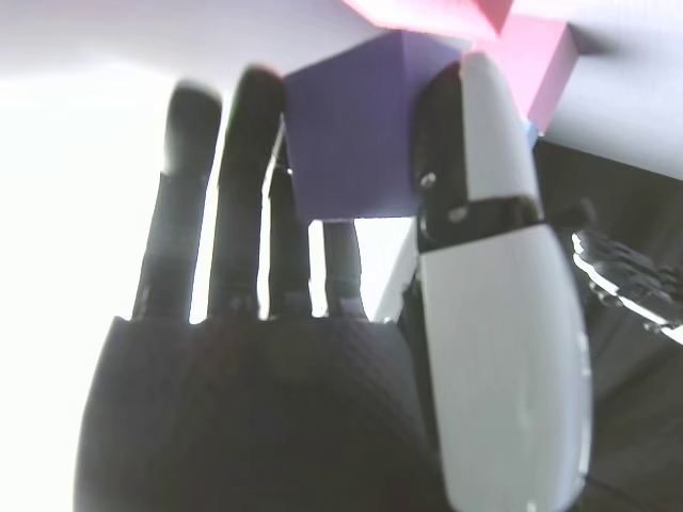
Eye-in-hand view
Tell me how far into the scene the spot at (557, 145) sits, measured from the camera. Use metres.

Somewhere near 0.632 metres.

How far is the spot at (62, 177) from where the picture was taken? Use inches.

It's roughly 8.7 inches from the lens.

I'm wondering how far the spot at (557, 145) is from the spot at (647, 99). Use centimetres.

About 38.2 centimetres, straight-line.

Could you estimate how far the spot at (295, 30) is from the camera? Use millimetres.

About 277 millimetres.

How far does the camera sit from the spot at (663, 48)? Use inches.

7.9 inches from the camera.

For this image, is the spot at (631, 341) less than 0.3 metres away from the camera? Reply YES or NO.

NO

